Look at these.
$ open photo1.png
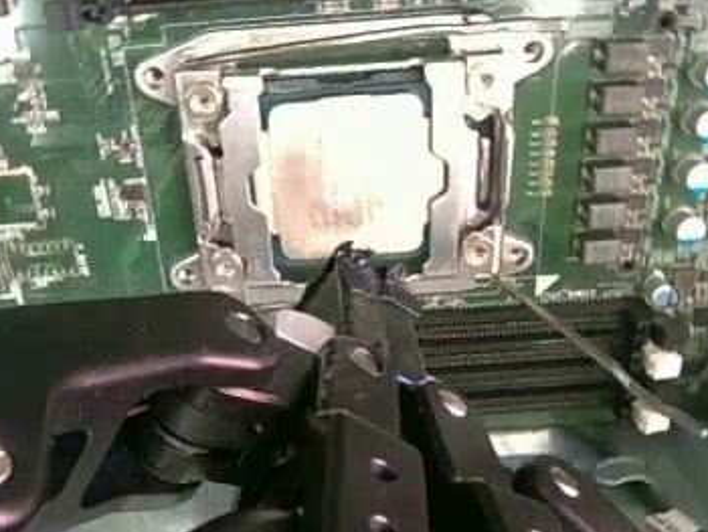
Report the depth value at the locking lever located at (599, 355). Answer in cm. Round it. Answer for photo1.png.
24 cm
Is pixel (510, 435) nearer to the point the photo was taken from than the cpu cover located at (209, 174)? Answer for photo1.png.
No
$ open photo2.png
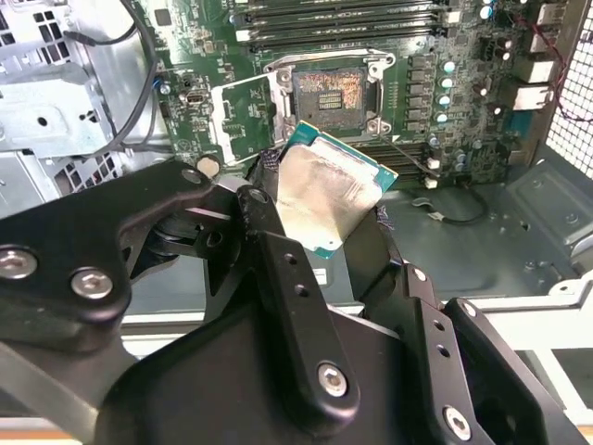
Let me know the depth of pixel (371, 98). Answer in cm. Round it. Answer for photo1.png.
20 cm
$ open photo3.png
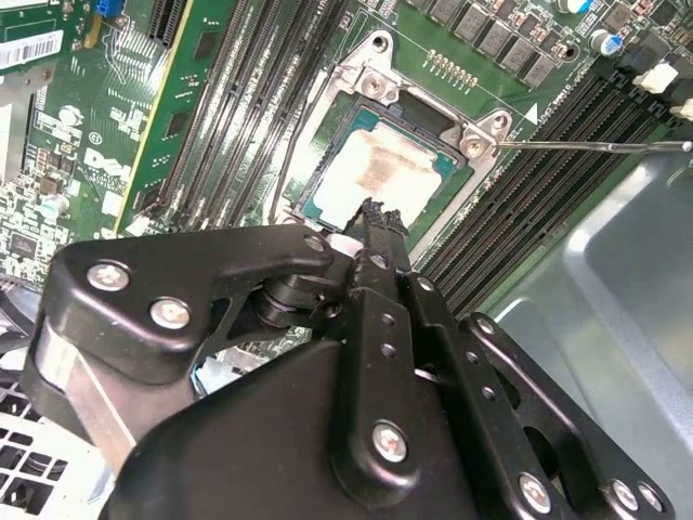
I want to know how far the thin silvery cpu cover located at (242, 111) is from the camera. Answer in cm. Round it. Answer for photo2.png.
31 cm
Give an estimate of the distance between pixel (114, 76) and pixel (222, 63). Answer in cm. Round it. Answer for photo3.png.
4 cm
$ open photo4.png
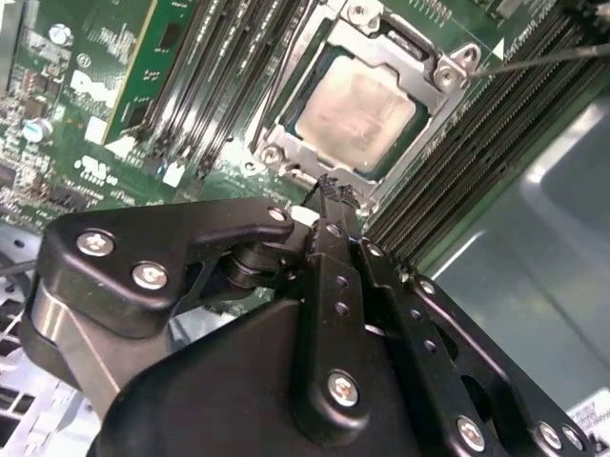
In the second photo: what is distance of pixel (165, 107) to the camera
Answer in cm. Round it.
31 cm
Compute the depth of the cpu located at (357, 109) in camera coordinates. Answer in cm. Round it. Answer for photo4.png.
16 cm
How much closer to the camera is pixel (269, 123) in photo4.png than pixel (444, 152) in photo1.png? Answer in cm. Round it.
4 cm
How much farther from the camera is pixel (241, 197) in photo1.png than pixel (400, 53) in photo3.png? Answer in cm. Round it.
6 cm
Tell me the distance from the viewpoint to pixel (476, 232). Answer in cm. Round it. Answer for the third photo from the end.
30 cm
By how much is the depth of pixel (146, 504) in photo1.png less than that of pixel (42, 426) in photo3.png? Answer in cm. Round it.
13 cm
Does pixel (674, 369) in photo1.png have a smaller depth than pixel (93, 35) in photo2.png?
Yes
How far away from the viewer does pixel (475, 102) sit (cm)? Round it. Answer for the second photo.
30 cm
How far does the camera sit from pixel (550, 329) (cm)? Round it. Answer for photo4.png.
14 cm
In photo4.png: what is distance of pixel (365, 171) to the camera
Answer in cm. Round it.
18 cm
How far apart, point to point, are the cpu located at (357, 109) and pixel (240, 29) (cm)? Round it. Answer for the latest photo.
6 cm
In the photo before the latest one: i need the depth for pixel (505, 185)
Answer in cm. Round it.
18 cm
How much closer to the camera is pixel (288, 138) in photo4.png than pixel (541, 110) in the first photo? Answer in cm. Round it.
4 cm
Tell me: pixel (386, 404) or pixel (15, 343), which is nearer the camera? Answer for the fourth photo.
Pixel (386, 404)
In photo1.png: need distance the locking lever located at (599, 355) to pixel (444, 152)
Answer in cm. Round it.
8 cm
